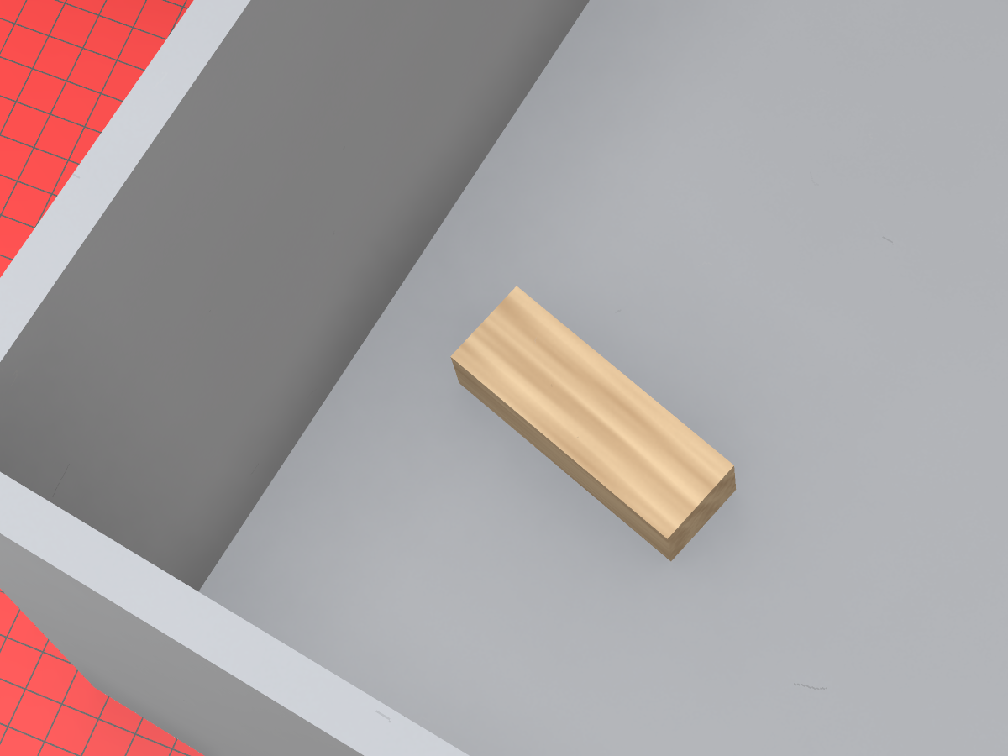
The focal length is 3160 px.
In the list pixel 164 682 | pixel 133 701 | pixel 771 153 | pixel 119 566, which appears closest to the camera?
pixel 119 566

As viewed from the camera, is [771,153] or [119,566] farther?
[771,153]

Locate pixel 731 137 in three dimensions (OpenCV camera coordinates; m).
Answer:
(0.051, -0.054, 0.708)

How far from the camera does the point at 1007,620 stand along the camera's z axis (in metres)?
0.668

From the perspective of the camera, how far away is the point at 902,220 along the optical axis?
2.291 feet

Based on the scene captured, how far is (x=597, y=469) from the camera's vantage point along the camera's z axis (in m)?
0.667

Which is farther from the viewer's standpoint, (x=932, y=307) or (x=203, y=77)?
(x=932, y=307)

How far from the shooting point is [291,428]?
0.686 m

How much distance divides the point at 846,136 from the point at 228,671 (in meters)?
0.254

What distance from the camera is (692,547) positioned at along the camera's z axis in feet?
2.227

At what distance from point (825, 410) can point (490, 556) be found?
79 millimetres

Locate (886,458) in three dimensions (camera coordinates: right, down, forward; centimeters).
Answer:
(8.2, 1.7, 68.1)

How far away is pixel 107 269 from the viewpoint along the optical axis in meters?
0.548

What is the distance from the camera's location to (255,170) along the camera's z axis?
588 millimetres

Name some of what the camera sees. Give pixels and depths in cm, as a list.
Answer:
- block (594, 423): 67.1 cm

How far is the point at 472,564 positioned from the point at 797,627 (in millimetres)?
71

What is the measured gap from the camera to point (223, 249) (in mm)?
594

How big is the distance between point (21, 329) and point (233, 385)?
0.371 ft
